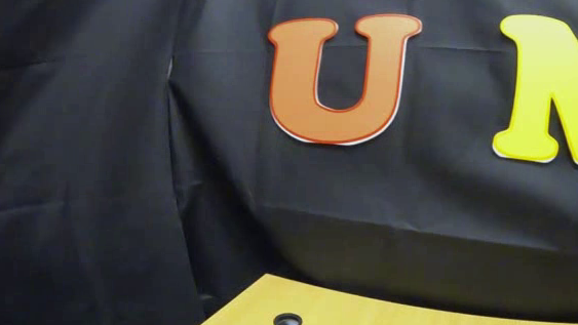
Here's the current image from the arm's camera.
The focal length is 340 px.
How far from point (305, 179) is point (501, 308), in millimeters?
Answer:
The distance is about 477 millimeters.
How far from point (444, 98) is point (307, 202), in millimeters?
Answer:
The distance is about 333 millimeters.
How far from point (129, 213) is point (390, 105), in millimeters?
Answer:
The distance is about 630 millimeters.
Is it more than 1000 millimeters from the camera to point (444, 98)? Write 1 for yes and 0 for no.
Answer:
0
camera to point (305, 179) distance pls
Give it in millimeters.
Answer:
Roughly 635 millimeters.
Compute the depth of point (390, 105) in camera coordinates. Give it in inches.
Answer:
Roughly 21.3 inches.
